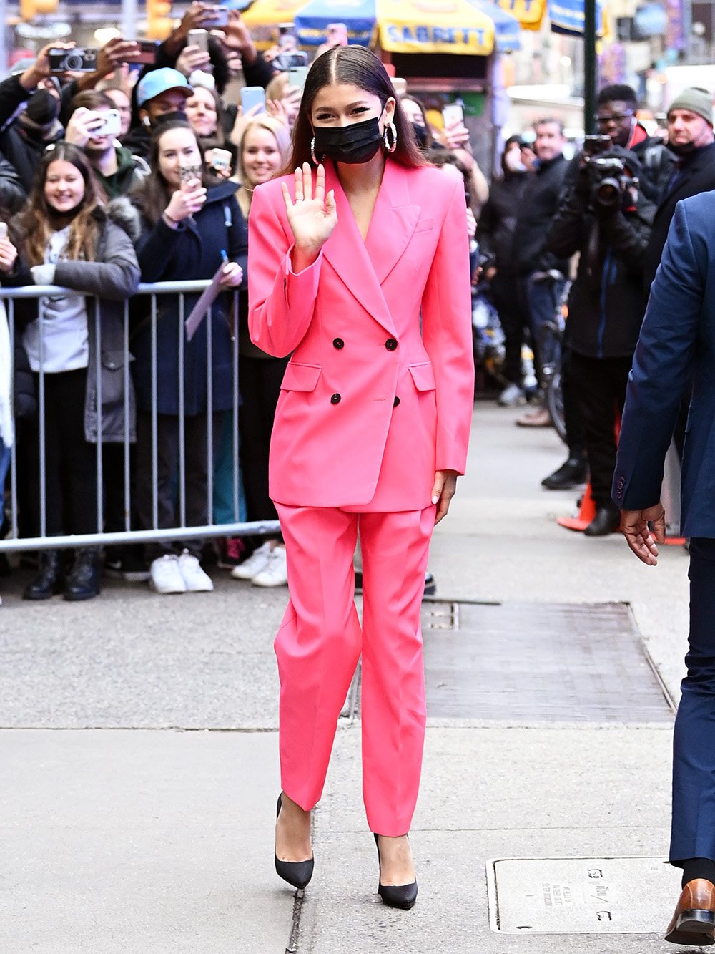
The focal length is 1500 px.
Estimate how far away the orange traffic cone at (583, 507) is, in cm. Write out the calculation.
Edges: (590, 485), (557, 523)
Actual span ≈ 29.2 cm
Span in the image = √((590 − 557)² + (523 − 485)²) = 50 px
Distance from the camera = focal length × actual span / span in the image = 1500 × 29.2 / 50 = 876.0 cm
